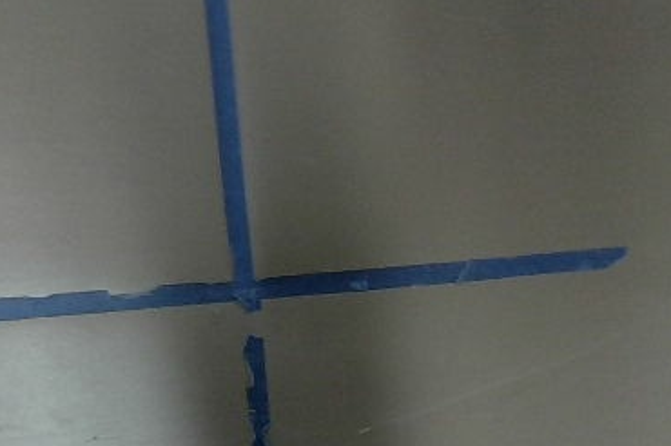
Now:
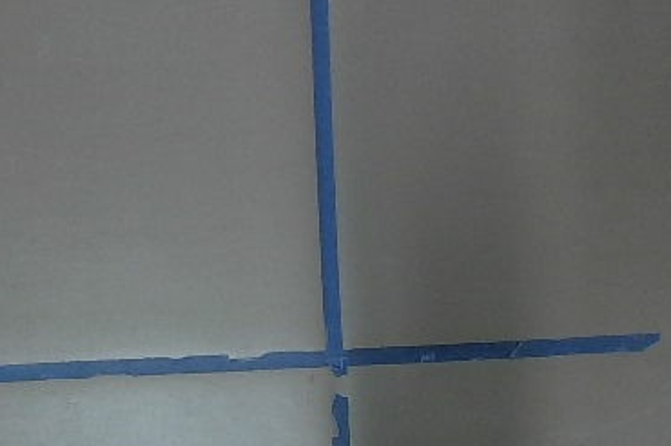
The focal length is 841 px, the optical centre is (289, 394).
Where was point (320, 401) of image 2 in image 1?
[228, 344]
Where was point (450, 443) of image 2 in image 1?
[387, 386]
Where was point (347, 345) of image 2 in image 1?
[259, 273]
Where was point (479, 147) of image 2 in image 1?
[417, 14]
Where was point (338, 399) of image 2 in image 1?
[251, 341]
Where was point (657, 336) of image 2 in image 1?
[623, 250]
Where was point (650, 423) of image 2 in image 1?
[613, 351]
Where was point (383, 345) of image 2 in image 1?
[304, 272]
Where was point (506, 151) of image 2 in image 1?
[451, 19]
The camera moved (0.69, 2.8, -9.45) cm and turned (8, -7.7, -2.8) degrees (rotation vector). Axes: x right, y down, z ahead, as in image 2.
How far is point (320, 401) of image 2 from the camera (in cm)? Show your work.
In image 1: (228, 344)
Lens distortion: small
Without the rotation = (228, 344) rotated by (-8, 7.7, 2.8) degrees = (341, 462)
Disparity in y = 462 − 401 = 61 px
Pixels from centre = 462 − 394 = 68 px
Depth = (focal length × move down − pixels from centre × move ahead) ÷ disparity = (841 × 2.8 − 68 × (-9.45)) ÷ 61 = (2354.8 − (-642.6)) ÷ 61 = 2997.4 ÷ 61 = 49.1 cm
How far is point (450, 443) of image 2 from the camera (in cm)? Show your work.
In image 1: (387, 386)
Lens distortion: small
Without the rotation = (387, 386) rotated by (-8, 7.7, 2.8) degrees = (503, 513)
Disparity in y = 513 − 443 = 70 px
Pixels from centre = 513 − 394 = 119 px
Depth = (focal length × move down − pixels from centre × move ahead) ÷ disparity = (841 × 2.8 − 119 × (-9.45)) ÷ 70 = (2354.8 − (-1124.55)) ÷ 70 = 3479.35 ÷ 70 = 49.7 cm
